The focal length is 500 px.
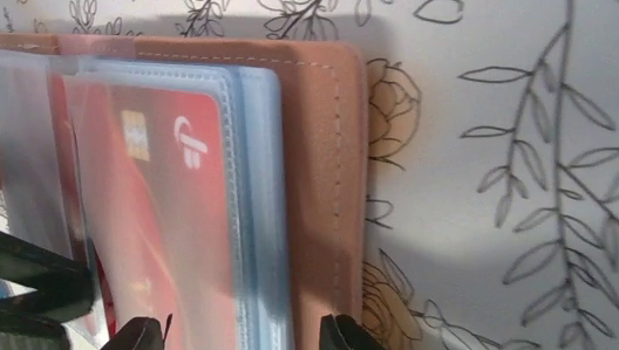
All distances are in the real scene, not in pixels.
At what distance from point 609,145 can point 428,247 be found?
0.098ft

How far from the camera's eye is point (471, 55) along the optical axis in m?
0.075

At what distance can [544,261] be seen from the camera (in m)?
0.076

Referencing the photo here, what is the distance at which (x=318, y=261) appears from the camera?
0.307 ft

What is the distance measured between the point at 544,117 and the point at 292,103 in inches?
1.47

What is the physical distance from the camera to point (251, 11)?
96mm

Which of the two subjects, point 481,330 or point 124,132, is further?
point 124,132

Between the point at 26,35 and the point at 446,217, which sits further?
the point at 26,35

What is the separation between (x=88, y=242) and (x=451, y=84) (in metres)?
0.108

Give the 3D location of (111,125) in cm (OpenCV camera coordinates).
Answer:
(-4.5, -1.1, 11.0)

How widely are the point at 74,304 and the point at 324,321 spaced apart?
94 mm

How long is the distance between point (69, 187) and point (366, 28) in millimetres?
96

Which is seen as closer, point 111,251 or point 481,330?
point 481,330

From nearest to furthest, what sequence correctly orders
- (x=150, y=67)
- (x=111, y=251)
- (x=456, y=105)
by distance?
(x=456, y=105), (x=150, y=67), (x=111, y=251)

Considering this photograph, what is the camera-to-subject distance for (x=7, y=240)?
0.140m

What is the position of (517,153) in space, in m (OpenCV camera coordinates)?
(0.028, -0.003, 0.074)

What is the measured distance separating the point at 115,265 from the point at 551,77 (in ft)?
0.355

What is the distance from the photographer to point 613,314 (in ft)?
0.239

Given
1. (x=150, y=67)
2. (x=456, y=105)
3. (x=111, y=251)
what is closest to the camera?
(x=456, y=105)

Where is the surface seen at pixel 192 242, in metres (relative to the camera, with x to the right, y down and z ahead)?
(-0.025, 0.014, 0.105)

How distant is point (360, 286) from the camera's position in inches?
3.72

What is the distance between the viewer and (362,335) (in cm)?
8.4

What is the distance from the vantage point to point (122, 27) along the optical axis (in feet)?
0.399
